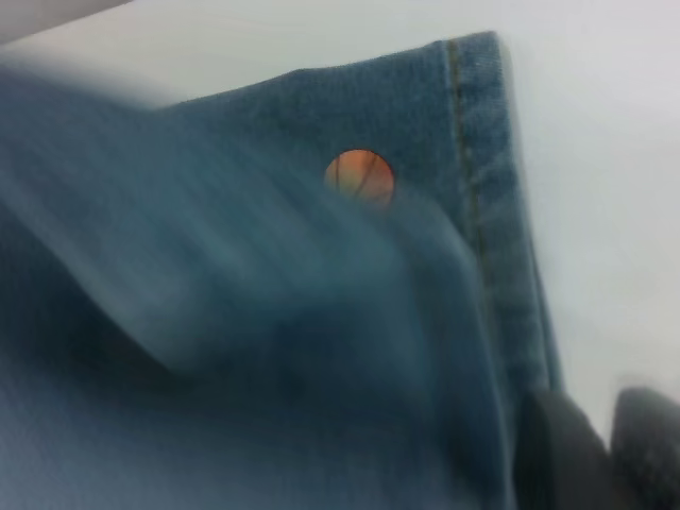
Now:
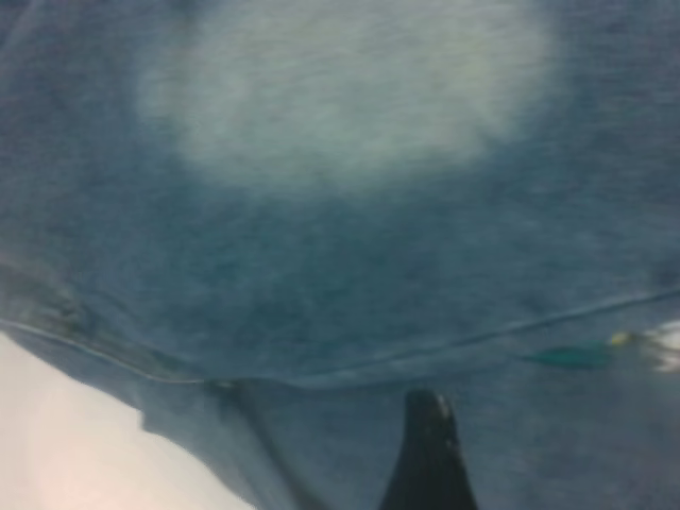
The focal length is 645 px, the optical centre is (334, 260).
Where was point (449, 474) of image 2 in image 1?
on the gripper
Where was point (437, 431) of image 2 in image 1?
on the gripper
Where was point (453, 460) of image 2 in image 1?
on the gripper
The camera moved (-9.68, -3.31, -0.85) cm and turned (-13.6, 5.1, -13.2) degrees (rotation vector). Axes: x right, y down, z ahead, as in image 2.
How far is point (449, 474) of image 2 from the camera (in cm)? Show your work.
Same point in image 1: it moves with the camera, so can't triangulate
Depth ≈ 9.4 cm
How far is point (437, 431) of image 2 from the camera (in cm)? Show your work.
Same point in image 1: it moves with the camera, so can't triangulate
Depth ≈ 10.8 cm
